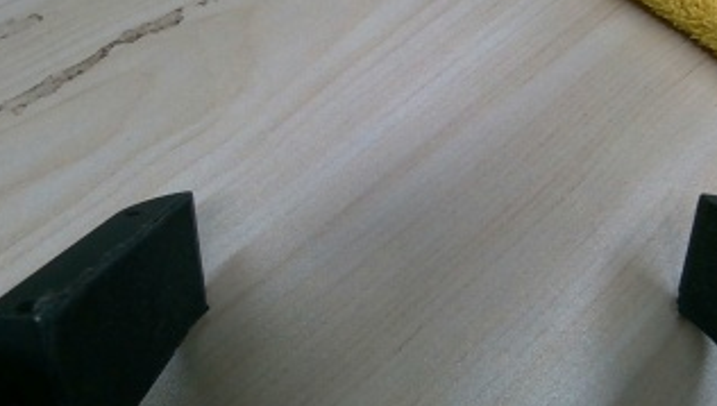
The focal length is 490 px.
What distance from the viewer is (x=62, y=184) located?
0.115 m

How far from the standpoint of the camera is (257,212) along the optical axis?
0.109 m

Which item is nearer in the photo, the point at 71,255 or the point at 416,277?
the point at 71,255

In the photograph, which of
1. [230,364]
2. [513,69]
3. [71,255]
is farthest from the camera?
[513,69]

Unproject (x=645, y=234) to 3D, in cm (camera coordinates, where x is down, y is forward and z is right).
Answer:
(0.7, 10.1, 6.1)

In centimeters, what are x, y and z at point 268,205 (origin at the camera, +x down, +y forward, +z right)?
(0.0, 10.9, -1.9)

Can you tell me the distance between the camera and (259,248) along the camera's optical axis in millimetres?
106

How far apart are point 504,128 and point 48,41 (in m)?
0.119

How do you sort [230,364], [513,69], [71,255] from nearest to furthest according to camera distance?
[71,255] < [230,364] < [513,69]

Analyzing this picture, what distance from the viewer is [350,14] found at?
0.426 feet

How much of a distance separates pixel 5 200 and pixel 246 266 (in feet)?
0.186

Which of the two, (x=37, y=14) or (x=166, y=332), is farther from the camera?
(x=37, y=14)

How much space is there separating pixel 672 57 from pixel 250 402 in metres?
0.127

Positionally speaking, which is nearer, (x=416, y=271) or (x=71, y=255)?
(x=71, y=255)

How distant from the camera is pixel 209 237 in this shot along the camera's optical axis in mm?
108

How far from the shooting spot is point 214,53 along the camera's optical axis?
0.417 ft

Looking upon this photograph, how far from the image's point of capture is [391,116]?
11.7 cm

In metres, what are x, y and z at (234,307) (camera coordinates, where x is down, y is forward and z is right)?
(0.021, 0.101, -0.024)

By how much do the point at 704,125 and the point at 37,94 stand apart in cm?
16.2

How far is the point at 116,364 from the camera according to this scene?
0.067 m

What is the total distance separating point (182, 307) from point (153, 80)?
0.067 metres

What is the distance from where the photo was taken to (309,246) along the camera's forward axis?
10.5cm

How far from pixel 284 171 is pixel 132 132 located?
0.038 meters
